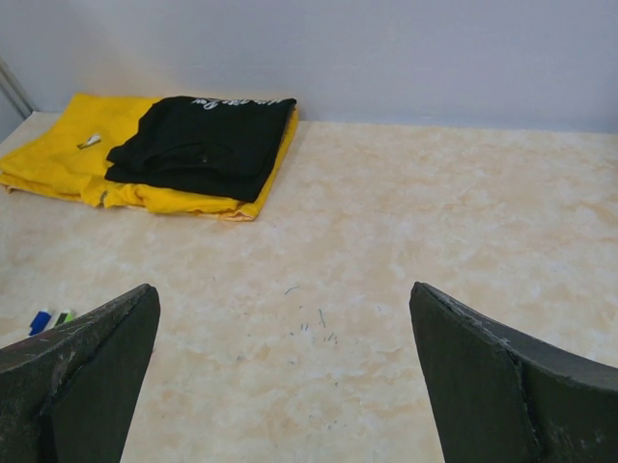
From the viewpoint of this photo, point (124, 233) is 24 inches away.
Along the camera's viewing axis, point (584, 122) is 25 inches out.
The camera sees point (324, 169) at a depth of 25 inches.
